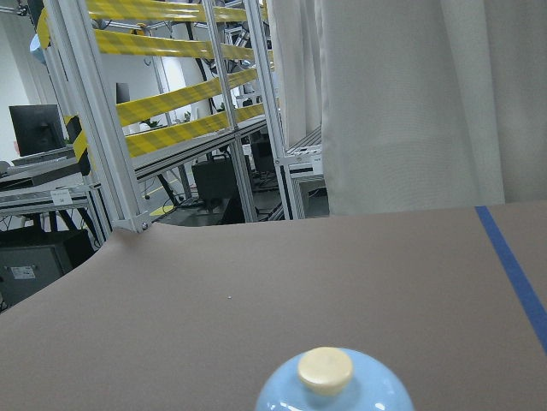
- Give me the range from the camera to the surface at x=420, y=353.
- 8.6 in
- Please compare the surface at x=520, y=316 and the surface at x=339, y=265 and say which is nearer to the camera.
- the surface at x=520, y=316
- Depth of the surface at x=235, y=330 minus depth of the surface at x=501, y=342?
- 2.4 in
- In three-dimensional space, how far apart are the surface at x=520, y=316 and the surface at x=212, y=94?
- 79.8 in
- Please compute the straight-line distance between the surface at x=420, y=353 and the surface at x=99, y=348.
- 8.7 in
- I need the depth offset of the surface at x=212, y=94 relative to the surface at x=99, y=348, please.
- 71.0 in
- Measure the straight-line distance from the surface at x=339, y=265 to the surface at x=235, y=330.
- 4.4 in
